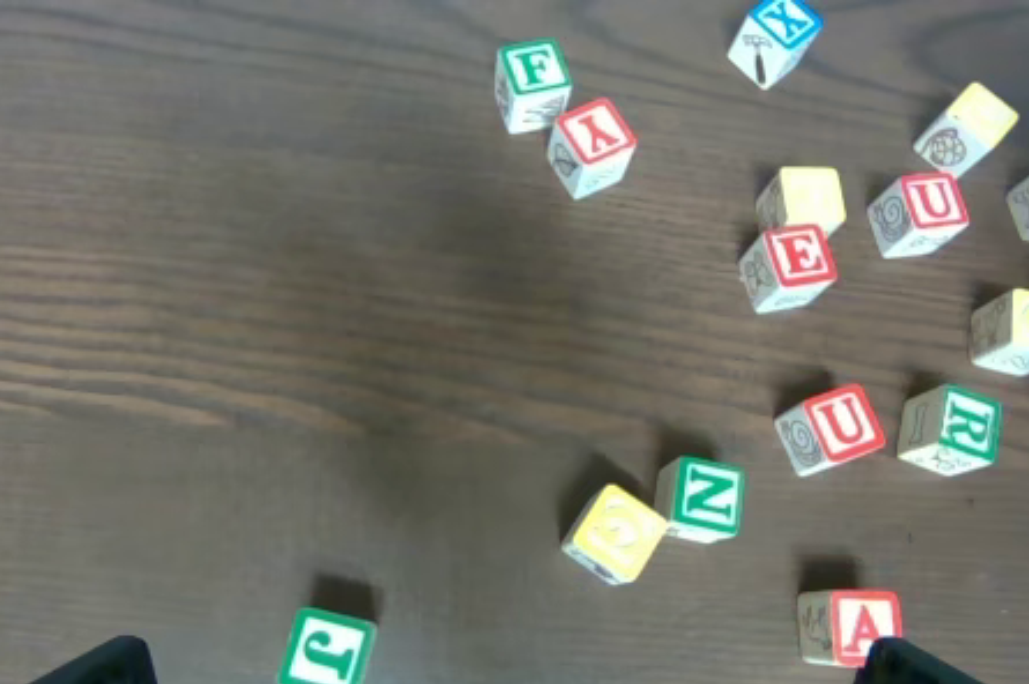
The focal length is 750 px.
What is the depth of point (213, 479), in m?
0.328
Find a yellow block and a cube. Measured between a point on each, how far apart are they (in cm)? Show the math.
Yellow block: pixel (981, 112), depth ≈ 38.4 cm
Cube: pixel (334, 638), depth ≈ 28.7 cm
Gap across the image ≈ 39.5 cm
Depth gap = 38.4 - 28.7 = 9.7 cm
Straight-line distance = sqrt(gap across the image^2 + depth gap^2) = sqrt(39.5^2 + 9.7^2) = 40.7 cm
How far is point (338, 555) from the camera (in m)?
0.324
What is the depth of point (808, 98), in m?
0.415
